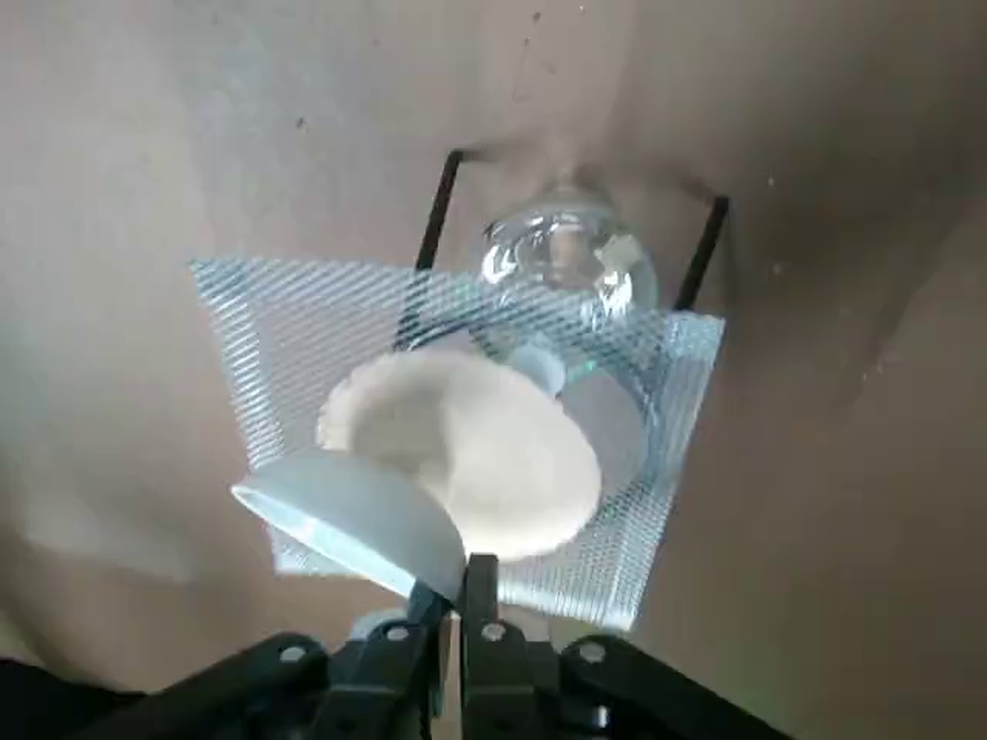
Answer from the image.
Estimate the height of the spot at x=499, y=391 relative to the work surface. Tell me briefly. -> Its height is 12.6 cm.
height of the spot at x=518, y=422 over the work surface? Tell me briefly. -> It's 12.7 cm up.
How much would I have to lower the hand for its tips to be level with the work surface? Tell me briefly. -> The tips are 15.4 cm up.
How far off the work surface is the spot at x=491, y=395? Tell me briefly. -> It's 12.6 cm up.
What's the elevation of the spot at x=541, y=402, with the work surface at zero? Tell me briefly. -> It's 12.6 cm up.
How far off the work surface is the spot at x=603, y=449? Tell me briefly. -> It's 12.5 cm up.
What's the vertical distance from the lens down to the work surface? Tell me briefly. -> It's 24.3 cm up.
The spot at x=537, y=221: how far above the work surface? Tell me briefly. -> Its height is 3.6 cm.
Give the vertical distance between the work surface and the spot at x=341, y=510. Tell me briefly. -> It's 16.7 cm up.
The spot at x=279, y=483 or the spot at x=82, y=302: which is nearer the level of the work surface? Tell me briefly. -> It's the spot at x=82, y=302.
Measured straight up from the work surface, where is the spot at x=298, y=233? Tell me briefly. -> Its height is 0.0 cm.
